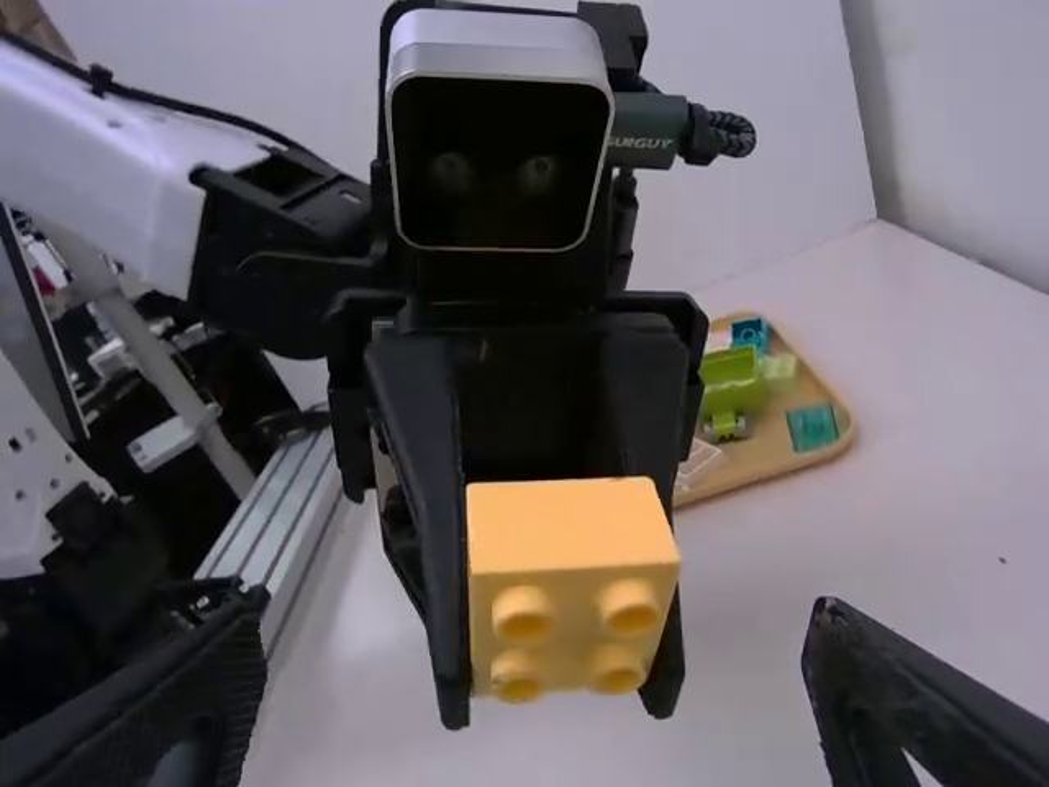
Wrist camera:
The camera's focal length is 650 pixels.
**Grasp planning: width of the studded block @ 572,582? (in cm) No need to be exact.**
It's about 3 centimetres across.

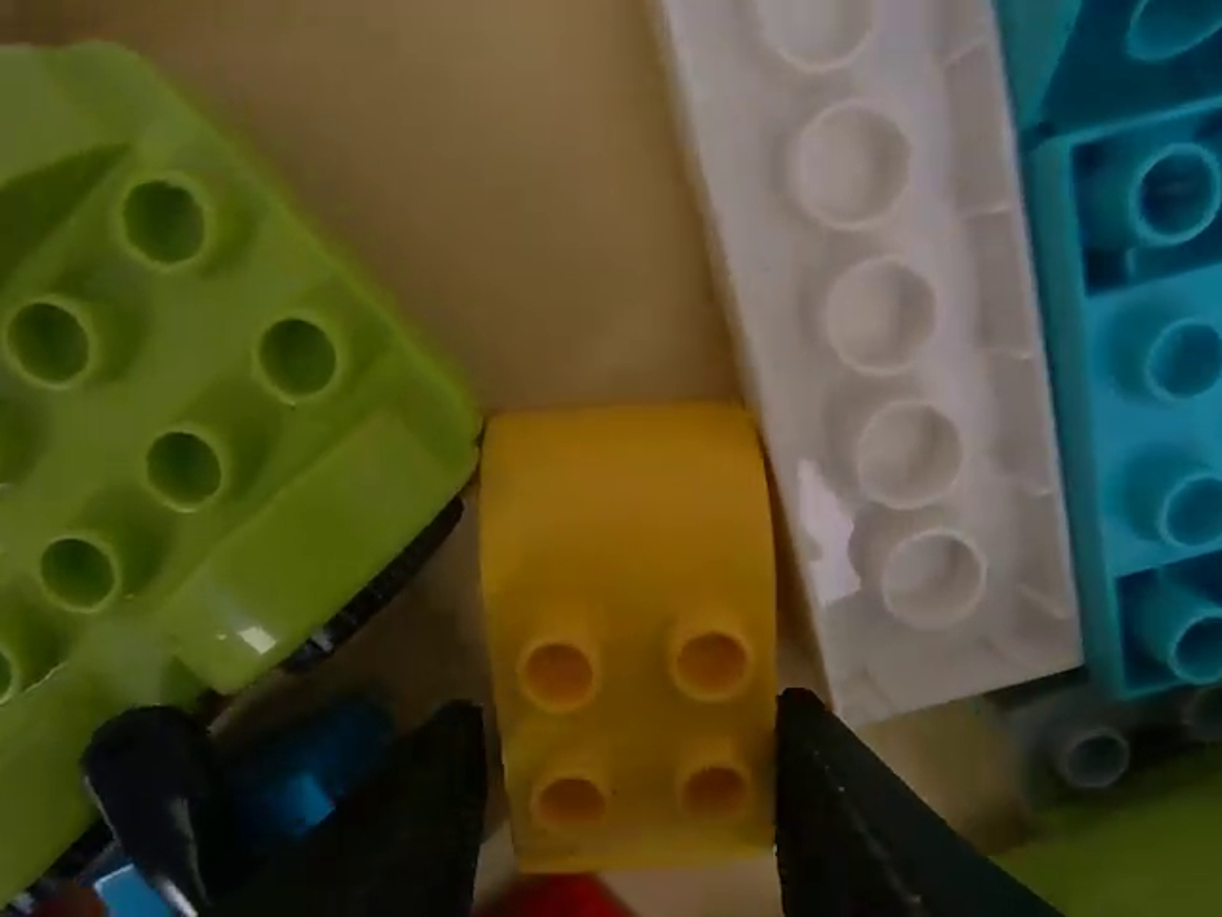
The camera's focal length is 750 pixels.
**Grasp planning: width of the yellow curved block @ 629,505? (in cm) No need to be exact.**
It's about 3 centimetres across.

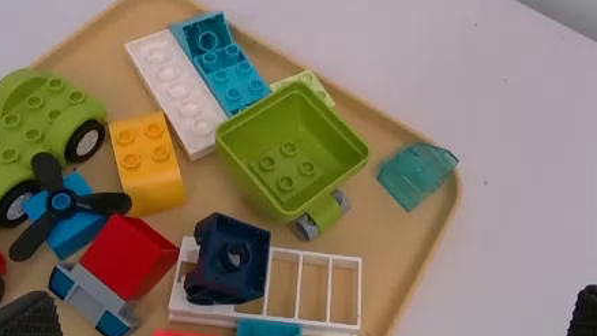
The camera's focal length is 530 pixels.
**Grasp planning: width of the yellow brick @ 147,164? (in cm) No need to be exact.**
It's about 3 centimetres across.

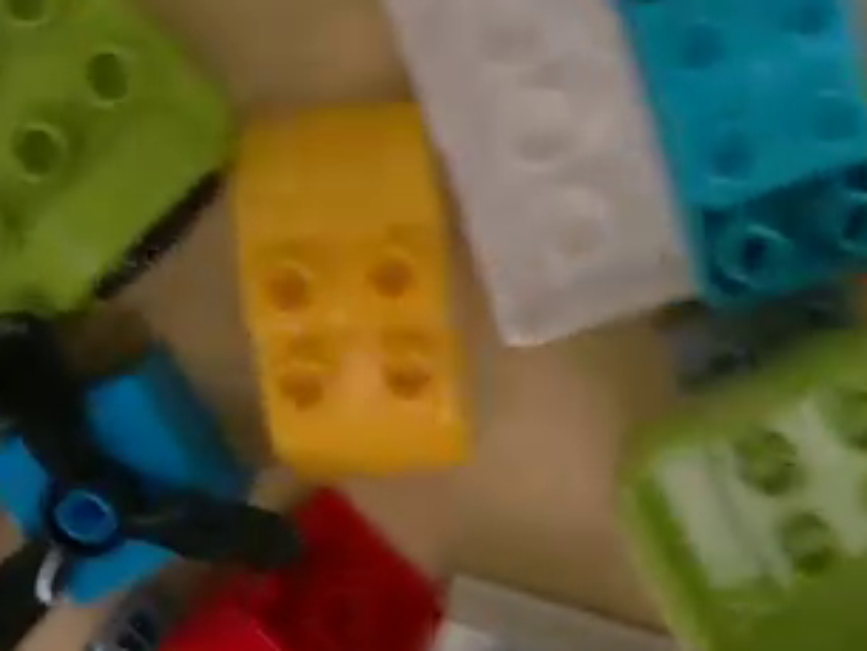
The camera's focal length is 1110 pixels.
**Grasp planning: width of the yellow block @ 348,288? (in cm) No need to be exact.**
It's about 3 centimetres across.

